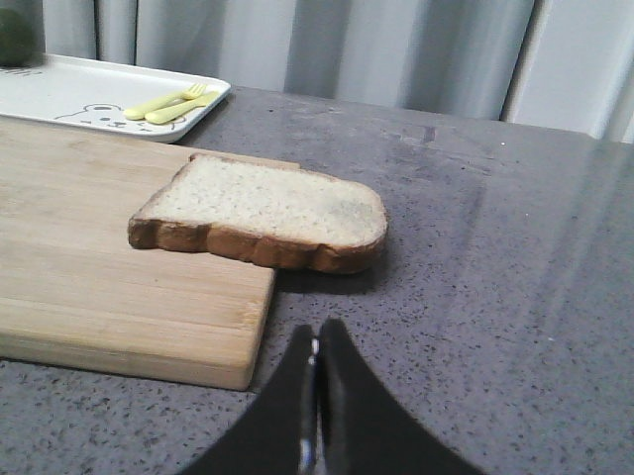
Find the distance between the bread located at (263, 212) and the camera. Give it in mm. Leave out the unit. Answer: 280
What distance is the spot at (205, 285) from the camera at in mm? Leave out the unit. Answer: 237
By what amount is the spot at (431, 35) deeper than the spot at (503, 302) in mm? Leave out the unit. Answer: 400
